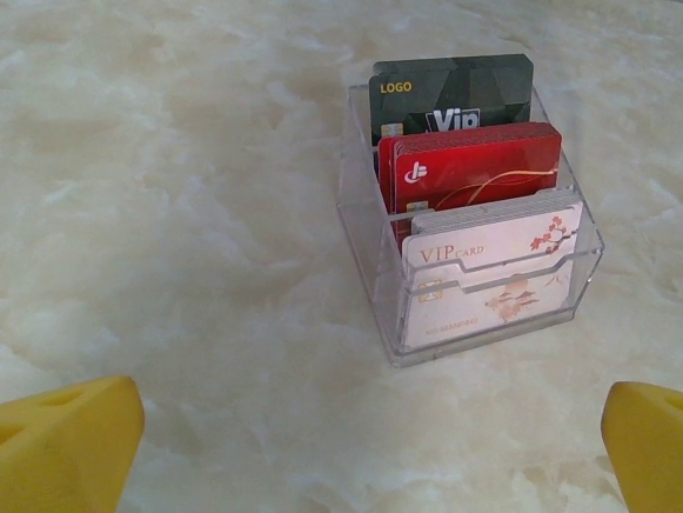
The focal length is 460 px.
From the camera's point of view, which way should the gripper move to reach the dark grey VIP card located at (484, 92), left or right?
Answer: right
Sweeping left in the camera image, does the gripper travel away from or toward the dark grey VIP card located at (484, 92)?
Answer: away from
